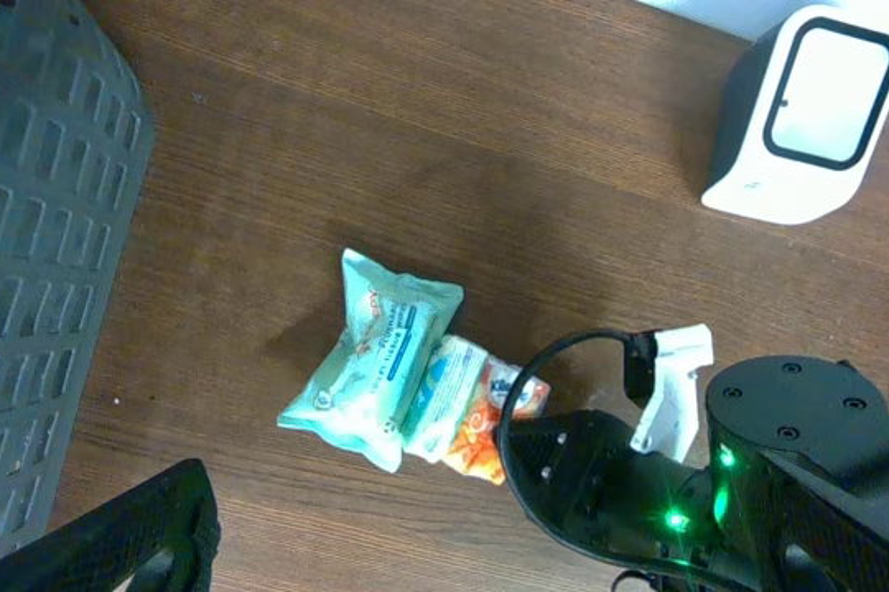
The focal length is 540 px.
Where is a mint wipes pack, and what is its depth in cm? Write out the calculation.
Position in the image: (351, 405)
Opposite edges: (337, 446), (401, 276)
Size in the image = √((401 - 337)² + (446 - 276)²) = 182 px
True size ≈ 11.5 cm
Distance = focal length × true size / size in the image = 540 × 11.5 / 182 = 34.1 cm
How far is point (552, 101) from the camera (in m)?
0.397
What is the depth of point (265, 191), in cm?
36.5
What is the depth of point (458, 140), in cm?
38.6
